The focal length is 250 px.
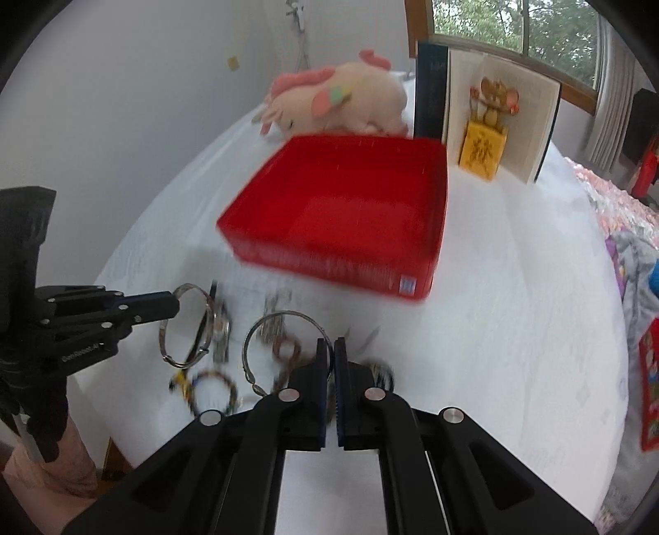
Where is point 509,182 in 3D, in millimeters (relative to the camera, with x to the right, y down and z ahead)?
(313, -170, 332)

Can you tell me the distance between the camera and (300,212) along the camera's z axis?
1.165 feet

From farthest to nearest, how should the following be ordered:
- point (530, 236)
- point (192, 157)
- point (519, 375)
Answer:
point (192, 157)
point (530, 236)
point (519, 375)

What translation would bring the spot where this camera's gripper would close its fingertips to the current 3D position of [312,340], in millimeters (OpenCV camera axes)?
(-17, 24, 119)

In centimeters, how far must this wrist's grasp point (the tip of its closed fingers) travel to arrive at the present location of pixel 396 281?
12.4

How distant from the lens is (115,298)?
136mm

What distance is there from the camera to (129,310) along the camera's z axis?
0.423ft

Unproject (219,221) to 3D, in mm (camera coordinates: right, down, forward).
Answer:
(-131, -72, 279)

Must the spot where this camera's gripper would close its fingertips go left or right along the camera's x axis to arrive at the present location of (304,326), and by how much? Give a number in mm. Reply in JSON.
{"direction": "left", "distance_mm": 26}

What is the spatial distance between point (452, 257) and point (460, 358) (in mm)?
120

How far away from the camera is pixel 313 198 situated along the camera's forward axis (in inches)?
14.53

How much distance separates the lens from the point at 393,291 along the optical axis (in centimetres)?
24.5

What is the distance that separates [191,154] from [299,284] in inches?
51.44

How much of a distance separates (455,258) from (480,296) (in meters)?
0.06

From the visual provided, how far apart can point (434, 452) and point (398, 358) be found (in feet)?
0.56

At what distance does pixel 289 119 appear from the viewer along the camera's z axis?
0.42 m

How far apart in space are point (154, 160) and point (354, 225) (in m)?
1.20

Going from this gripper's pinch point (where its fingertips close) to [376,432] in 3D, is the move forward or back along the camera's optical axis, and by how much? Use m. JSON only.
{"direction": "back", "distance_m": 0.066}

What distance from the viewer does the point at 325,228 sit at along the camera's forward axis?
328 millimetres

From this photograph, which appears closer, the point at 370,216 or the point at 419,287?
the point at 419,287

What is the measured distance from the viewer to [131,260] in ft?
1.30

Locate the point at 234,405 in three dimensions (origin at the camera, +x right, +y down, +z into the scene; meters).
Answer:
(-0.095, 0.126, 0.220)

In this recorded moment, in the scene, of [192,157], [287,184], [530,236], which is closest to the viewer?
[530,236]

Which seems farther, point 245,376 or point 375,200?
point 375,200

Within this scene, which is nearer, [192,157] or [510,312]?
[510,312]

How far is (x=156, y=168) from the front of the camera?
3.145 ft

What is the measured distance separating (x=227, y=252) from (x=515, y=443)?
1.362 ft
